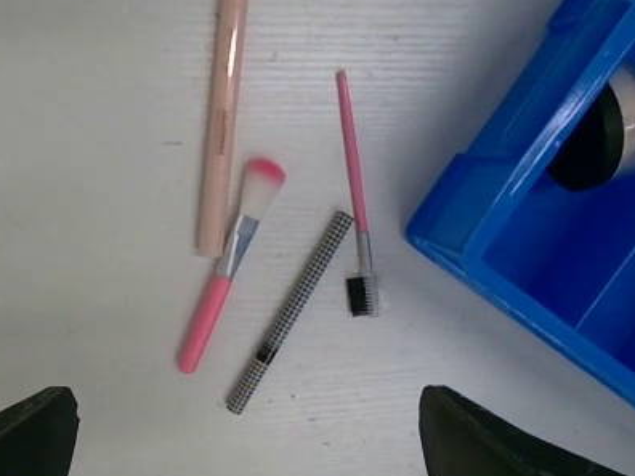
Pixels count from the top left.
For this frame, decide whether the end effector is aligned with the pink stick at pixel (343, 79) to within 0.03m. (yes/no) Answer: no
How deep is the pink stick at pixel (343, 79) relative to the fingertips, in the gripper's pointing direction (meters)? Answer: Around 0.221m to go.
